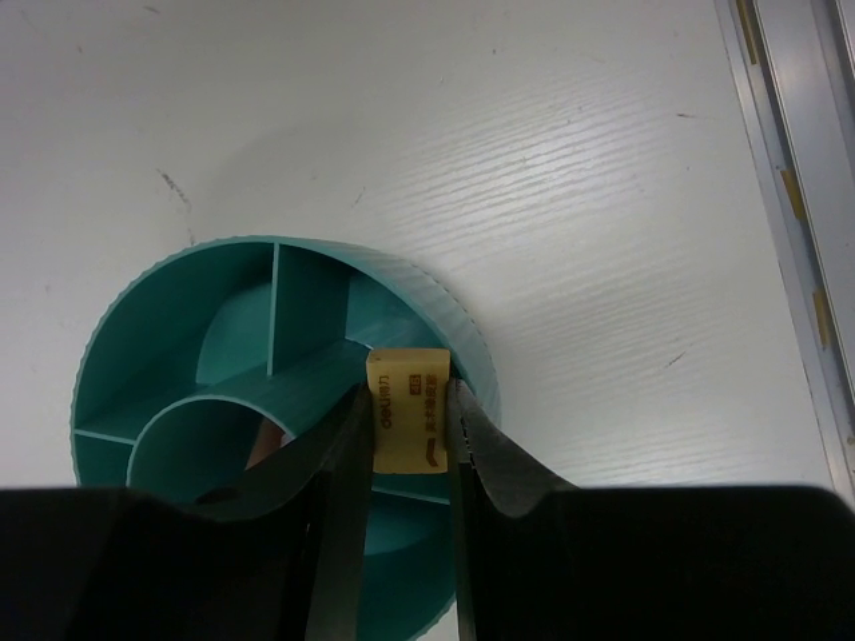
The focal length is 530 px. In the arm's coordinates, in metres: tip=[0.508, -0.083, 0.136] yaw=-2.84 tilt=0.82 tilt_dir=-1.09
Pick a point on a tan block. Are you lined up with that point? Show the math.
Tan block: at (409, 423)
Spot straight below the gripper: (411, 392)
Error right in the image ≈ 0.000 m
Error up in the image ≈ -0.009 m
Image right, in the arm's axes = (cos(yaw), sin(yaw)) = (cos(-2.84), sin(-2.84)) = (-0.955, -0.297)
Image up, in the arm's axes = (-sin(yaw), cos(yaw)) = (0.297, -0.955)
Move = error right × image right + error up × image up = 0.000 × (-0.955, -0.297) + (-0.009) × (0.297, -0.955) = (-0.003, 0.009) m
Target = tip + move = (0.508, -0.083) + (-0.003, 0.009) = (0.505, -0.074) m
Length of the move = √((-0.003)² + 0.009²) = 0.009 m
Lined up (within 0.02 m)? 0.009 < 0.02, so yes
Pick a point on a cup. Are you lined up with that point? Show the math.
Cup: at (162, 287)
Spot straight below the gripper: (411, 392)
Error right in the image ≈ -0.094 m
Error up in the image ≈ 0.030 m
Image right, in the arm's axes = (cos(yaw), sin(yaw)) = (cos(-2.84), sin(-2.84)) = (-0.955, -0.297)
Image up, in the arm's axes = (-sin(yaw), cos(yaw)) = (0.297, -0.955)
Move = error right × image right + error up × image up = -0.094 × (-0.955, -0.297) + 0.030 × (0.297, -0.955) = (0.099, -0.001) m
Target = tip + move = (0.508, -0.083) + (0.099, -0.001) = (0.607, -0.084) m
Length of the move = √(0.099² + (-0.001)²) = 0.099 m
Lined up (within 0.02 m)? 0.099 ≥ 0.02, so no
